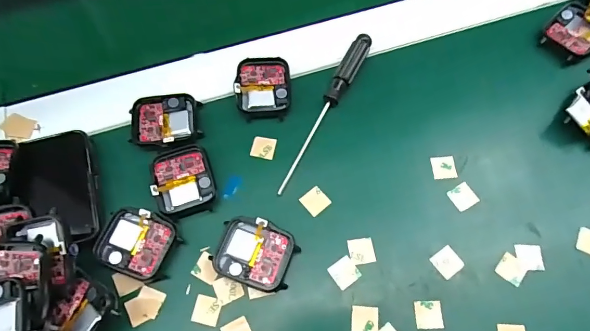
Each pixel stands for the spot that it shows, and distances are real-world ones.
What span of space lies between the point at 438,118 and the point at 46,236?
0.254m

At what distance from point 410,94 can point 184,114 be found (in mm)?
161

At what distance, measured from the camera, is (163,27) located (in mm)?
588

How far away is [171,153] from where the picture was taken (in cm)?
26.9

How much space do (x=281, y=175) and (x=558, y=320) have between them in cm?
18.4

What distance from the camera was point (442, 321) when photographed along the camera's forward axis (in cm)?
23.3

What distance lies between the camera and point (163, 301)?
24.0cm

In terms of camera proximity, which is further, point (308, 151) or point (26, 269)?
point (308, 151)

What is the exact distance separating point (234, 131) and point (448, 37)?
0.594 ft

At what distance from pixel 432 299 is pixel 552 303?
0.231 feet

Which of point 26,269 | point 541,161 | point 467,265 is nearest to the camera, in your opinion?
point 26,269

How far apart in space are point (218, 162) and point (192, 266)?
6.8cm

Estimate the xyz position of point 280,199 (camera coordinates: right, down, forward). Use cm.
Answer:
(-0.9, 2.2, 26.3)

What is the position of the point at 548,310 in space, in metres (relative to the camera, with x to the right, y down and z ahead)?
(0.147, 0.084, 0.234)

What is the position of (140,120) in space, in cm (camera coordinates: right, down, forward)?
(-10.5, -3.1, 27.9)

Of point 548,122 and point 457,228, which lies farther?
point 548,122

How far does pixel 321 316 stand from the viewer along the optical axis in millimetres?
236

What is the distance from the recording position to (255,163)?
274mm

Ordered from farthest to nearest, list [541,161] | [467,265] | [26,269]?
1. [541,161]
2. [467,265]
3. [26,269]

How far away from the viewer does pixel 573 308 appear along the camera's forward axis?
0.235m

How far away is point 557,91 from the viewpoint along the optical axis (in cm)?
29.4

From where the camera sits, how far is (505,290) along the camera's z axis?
9.40 inches

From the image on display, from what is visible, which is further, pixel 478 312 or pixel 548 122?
pixel 548 122
